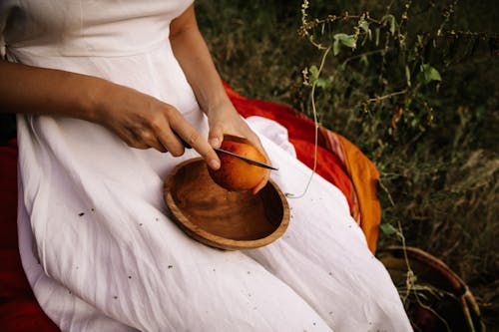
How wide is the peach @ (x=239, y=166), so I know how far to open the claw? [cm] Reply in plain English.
It measures about 7.2 cm.
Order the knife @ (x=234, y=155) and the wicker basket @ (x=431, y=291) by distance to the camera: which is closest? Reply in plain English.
The closer one is the knife.
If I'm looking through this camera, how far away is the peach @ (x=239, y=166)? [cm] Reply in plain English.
It's roughly 84.7 cm from the lens.
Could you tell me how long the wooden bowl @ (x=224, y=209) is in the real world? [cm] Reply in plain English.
It measures roughly 18.1 cm.
